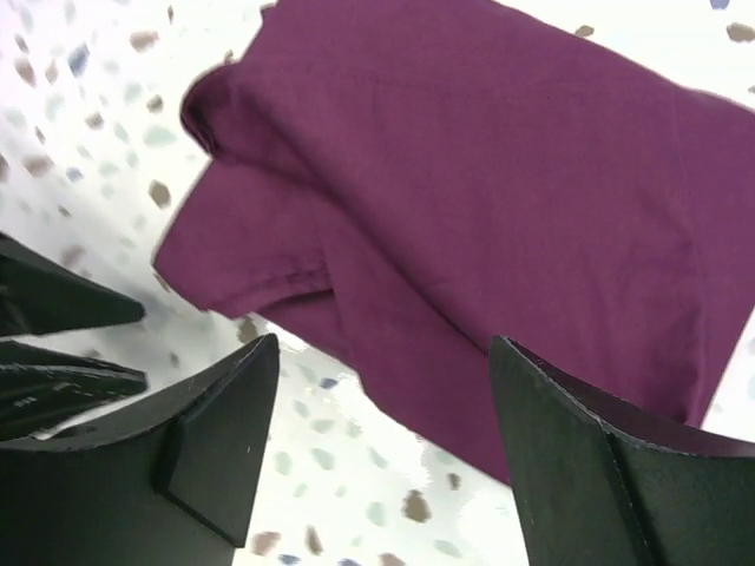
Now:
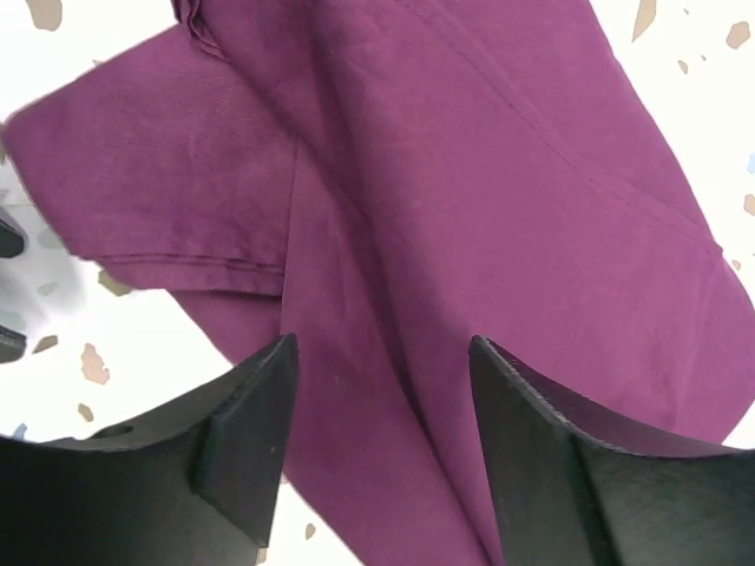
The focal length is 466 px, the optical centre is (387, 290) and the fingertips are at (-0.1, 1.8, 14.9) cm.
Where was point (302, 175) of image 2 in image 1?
[317, 207]
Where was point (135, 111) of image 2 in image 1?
[208, 216]
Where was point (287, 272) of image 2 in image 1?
[329, 270]
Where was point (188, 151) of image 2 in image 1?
[244, 225]
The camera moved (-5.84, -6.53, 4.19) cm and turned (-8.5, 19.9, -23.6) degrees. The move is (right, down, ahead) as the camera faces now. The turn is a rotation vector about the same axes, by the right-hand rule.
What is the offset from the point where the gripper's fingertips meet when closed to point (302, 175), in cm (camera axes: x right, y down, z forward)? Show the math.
Match in image 1: (317, 207)
Lens distortion: small
With the camera's turn undone = (317, 207) rotated by (8.5, -19.9, 23.6) degrees = (196, 60)
Shift in y = 60 - 175 = -115 px
Pixels from centre = 60 - 290 = -230 px
Depth = (focal length * move down - pixels from centre * move ahead) / shift = (466 * (-6.53) - (-230) * 4.19) / (-115) = (-3042.98 - (-963.7)) / (-115) = -2079.28 / (-115) = 18.1 cm
Right of the camera = (x - centre x) * depth / focal length = (302 - 387) * 18.1 / 466 = -3.3 cm
Down from the camera = (y - centre y) * depth / focal length = (175 - 290) * 18.1 / 466 = -4.5 cm
Offset = (right, down, depth) - fingertips = (-3.3, -4.5, 18.1) - (-0.1, 1.8, 14.9) = (-3.2, -6.3, 3.2) cm
Between the fingers? no
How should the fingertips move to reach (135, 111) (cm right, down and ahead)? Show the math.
Match in image 1: (208, 216)
Lens distortion: small
With the camera's turn undone = (208, 216) rotated by (8.5, -19.9, 23.6) degrees = (51, -5)
Shift in y = -5 - 111 = -116 px
Pixels from centre = -5 - 290 = -295 px
Depth = (focal length * move down - pixels from centre * move ahead) / shift = (466 * (-6.53) - (-295) * 4.19) / (-116) = (-3042.98 - (-1236.05)) / (-116) = -1806.93 / (-116) = 15.6 cm
Right of the camera = (x - centre x) * depth / focal length = (135 - 387) * 15.6 / 466 = -8.4 cm
Down from the camera = (y - centre y) * depth / focal length = (111 - 290) * 15.6 / 466 = -6.0 cm
Offset = (right, down, depth) - fingertips = (-8.4, -6.0, 15.6) - (-0.1, 1.8, 14.9) = (-8.3, -7.8, 0.7) cm
Between the fingers? no
